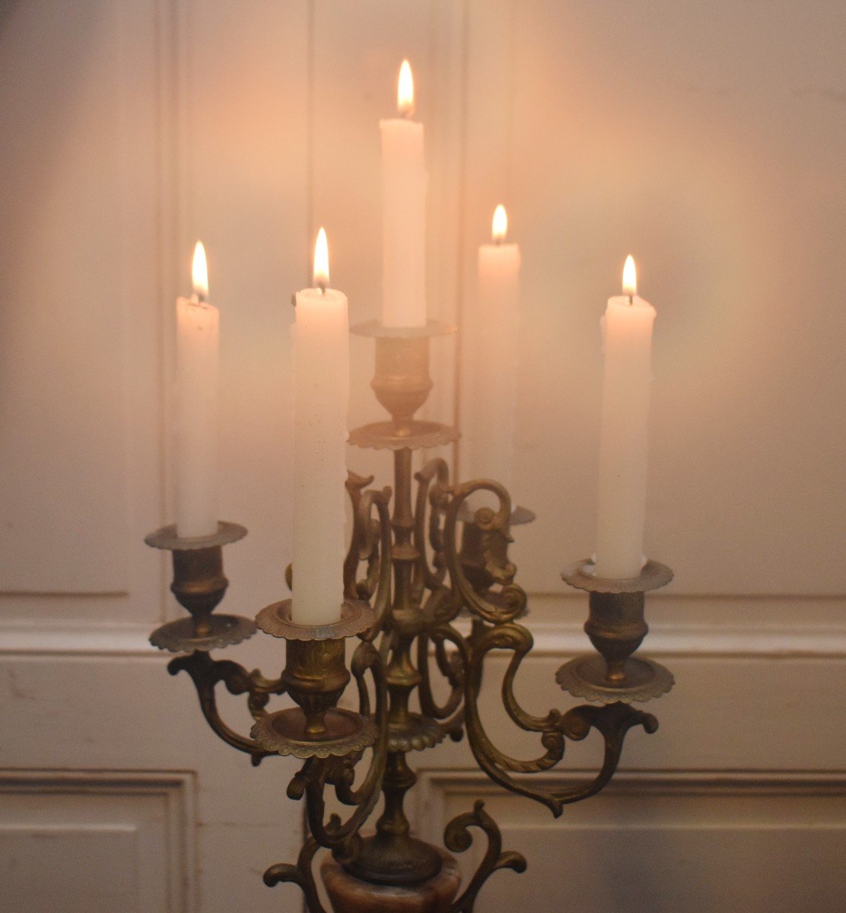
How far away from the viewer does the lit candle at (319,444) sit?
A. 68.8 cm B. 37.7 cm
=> A
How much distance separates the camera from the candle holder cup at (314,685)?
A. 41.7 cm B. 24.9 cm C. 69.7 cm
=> C
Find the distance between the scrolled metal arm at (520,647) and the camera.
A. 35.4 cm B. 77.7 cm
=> B
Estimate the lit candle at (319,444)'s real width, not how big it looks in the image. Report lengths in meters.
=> 0.020 m
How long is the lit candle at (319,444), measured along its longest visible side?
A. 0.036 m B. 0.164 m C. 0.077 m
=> B
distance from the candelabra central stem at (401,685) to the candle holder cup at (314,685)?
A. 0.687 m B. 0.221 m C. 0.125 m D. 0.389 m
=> C
